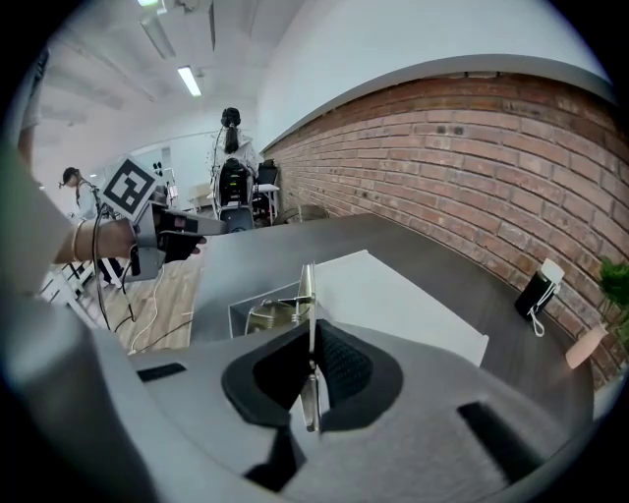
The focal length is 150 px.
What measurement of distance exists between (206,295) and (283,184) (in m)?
2.389

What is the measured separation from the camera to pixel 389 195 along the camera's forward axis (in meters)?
0.686

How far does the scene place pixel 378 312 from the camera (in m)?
0.167

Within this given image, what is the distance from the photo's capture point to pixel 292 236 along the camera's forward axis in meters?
0.515

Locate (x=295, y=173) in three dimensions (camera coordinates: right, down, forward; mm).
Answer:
(-268, -954, 1786)

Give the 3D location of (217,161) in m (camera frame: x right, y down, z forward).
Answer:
(-0.859, -0.748, 1.047)

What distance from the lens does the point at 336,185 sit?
107.2 cm

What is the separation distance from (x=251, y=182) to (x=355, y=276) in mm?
1323

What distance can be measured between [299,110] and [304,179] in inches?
27.93

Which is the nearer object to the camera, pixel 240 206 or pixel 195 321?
pixel 195 321

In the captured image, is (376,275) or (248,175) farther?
(248,175)

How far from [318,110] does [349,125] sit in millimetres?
291

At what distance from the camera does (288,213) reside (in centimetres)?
130.2

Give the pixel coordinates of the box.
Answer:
(257, 311)

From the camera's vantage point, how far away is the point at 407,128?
1.614 feet

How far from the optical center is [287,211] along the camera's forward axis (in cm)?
131.1

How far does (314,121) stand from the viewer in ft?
3.730

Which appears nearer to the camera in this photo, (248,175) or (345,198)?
(345,198)
